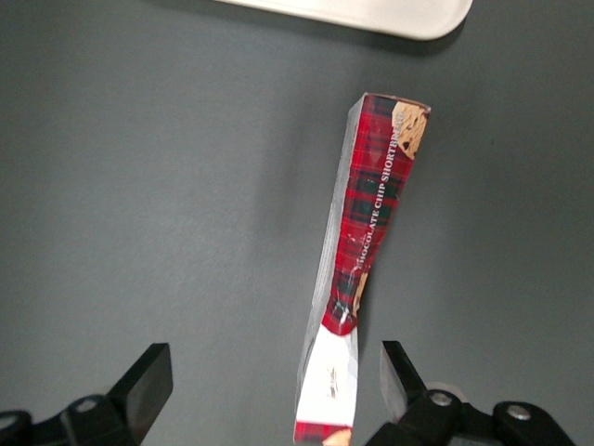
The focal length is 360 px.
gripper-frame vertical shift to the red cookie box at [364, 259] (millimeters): up 25
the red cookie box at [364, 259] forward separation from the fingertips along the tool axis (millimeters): 53
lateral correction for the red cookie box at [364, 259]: right
